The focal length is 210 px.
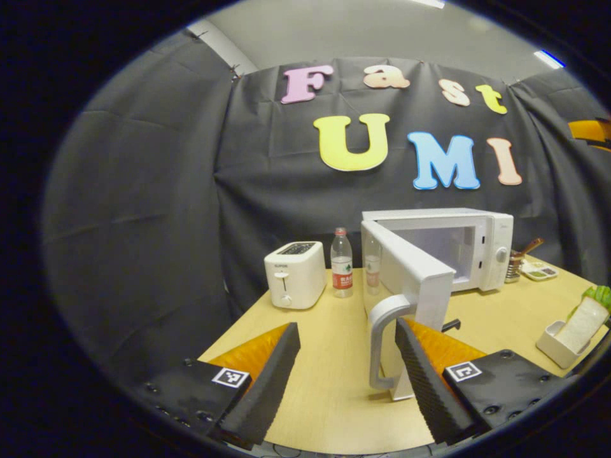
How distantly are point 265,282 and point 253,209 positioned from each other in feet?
1.281

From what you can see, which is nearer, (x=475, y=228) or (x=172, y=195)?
(x=475, y=228)

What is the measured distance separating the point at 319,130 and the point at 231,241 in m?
0.712

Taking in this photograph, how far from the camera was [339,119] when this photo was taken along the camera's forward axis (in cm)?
80.7

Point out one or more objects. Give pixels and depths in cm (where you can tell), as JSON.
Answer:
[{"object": "small white tray", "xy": [550, 343]}, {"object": "bottle", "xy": [342, 264], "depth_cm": 59.4}, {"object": "microwave", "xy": [467, 245], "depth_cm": 44.3}, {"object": "table", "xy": [331, 382], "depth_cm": 25.5}, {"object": "dish", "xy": [539, 271]}, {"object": "toaster", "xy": [295, 274], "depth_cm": 52.6}]

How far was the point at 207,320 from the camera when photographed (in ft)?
2.368

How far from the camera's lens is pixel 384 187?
2.604 ft

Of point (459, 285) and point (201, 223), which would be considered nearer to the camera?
point (459, 285)

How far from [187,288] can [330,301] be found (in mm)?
555

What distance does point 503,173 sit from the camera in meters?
0.631

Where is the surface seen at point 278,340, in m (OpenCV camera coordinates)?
(-0.021, 0.082, 0.115)

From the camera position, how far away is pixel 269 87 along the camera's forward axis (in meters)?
0.877

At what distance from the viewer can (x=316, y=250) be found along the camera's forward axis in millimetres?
634

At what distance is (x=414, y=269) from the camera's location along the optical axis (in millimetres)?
148

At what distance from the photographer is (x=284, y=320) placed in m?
0.495

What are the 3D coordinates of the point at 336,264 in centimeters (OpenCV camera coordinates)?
(9.1, 12.1, 60.0)

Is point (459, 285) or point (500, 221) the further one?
point (459, 285)

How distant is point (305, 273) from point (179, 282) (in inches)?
19.98
